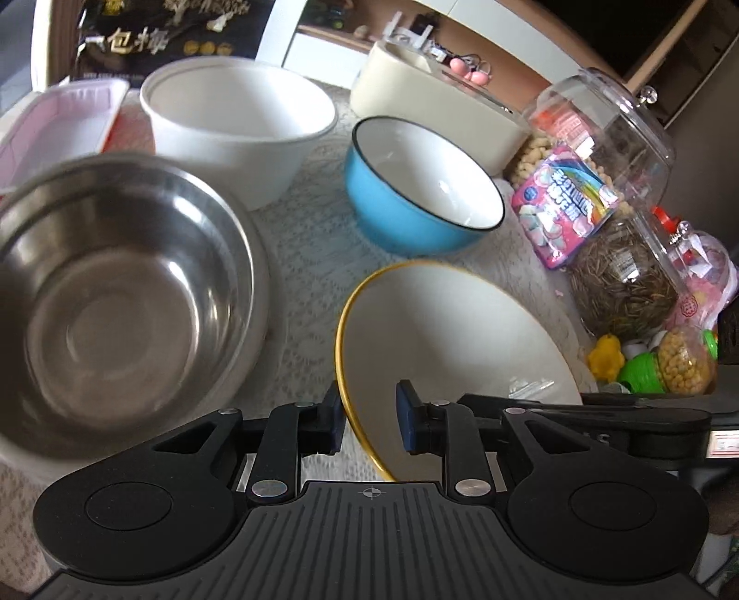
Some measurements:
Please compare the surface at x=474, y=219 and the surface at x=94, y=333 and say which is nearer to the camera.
the surface at x=94, y=333
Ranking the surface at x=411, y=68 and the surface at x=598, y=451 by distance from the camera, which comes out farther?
the surface at x=411, y=68
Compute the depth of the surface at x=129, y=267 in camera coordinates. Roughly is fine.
7 inches
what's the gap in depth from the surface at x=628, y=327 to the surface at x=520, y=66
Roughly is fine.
48 inches
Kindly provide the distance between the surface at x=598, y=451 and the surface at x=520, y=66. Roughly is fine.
88 inches
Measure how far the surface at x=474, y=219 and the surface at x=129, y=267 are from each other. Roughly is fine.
10 inches
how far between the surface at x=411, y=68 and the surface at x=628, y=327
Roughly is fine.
16 inches
